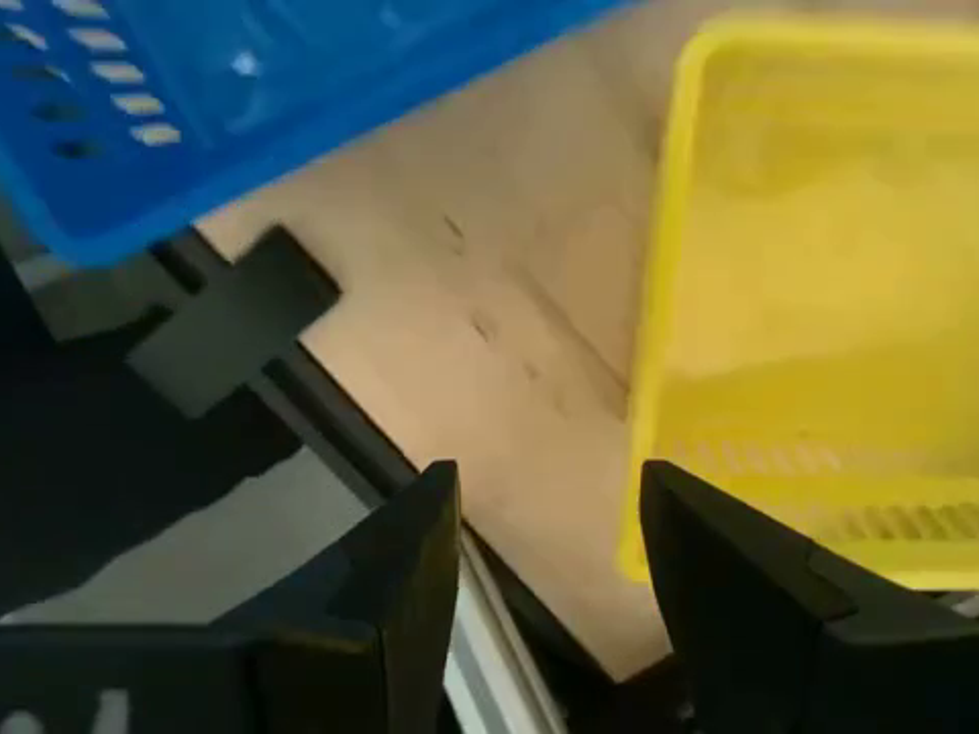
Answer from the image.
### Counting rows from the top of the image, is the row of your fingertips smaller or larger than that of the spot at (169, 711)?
smaller

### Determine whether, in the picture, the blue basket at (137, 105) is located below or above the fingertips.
above

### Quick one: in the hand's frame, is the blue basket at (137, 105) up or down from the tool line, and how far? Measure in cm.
6.0cm up

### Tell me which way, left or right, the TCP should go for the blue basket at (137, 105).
left

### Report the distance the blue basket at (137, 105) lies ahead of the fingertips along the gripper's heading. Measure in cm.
6.4cm

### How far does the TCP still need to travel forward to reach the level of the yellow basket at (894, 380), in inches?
3.2in

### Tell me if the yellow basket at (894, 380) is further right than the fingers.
yes

